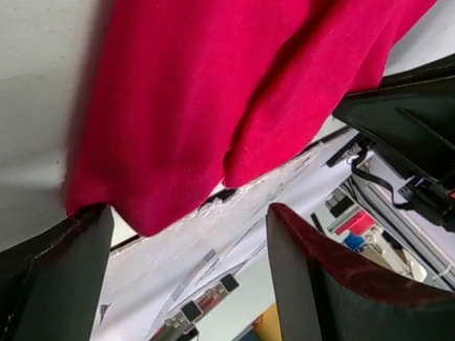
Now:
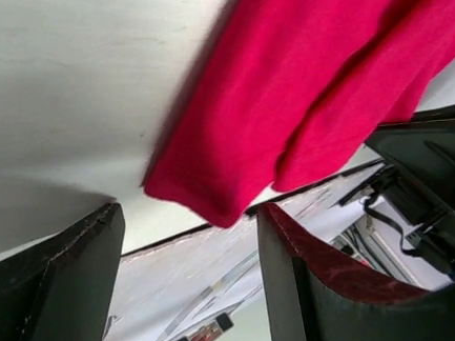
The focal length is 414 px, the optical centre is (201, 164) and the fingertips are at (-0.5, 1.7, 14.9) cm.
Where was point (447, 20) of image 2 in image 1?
out of view
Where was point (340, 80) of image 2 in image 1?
[280, 69]
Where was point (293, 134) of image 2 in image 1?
[237, 129]
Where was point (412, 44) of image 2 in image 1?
[358, 19]
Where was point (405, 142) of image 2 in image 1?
[374, 110]
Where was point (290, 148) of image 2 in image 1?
[236, 144]
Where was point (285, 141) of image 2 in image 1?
[230, 138]
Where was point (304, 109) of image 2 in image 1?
[243, 104]
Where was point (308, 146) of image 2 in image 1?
[257, 138]
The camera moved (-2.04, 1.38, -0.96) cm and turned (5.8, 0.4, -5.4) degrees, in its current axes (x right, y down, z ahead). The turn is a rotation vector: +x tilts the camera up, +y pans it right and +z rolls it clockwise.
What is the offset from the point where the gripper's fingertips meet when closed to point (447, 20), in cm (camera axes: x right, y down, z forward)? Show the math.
Same point in image 1: out of view, so can't triangulate
Depth ≈ 15.3 cm
Right of the camera = (x − centre x) × depth / focal length = (447 − 201) × 15.3 / 414 = 9.1 cm
Down from the camera = (y − centre y) × depth / focal length = (20 − 164) × 15.3 / 414 = -5.3 cm
From the fingertips = (right, down, depth) − fingertips = (9.1, -5.3, 15.3) − (-0.5, 1.7, 14.9) = (9.6, -7.0, 0.4) cm
Between the fingers? no
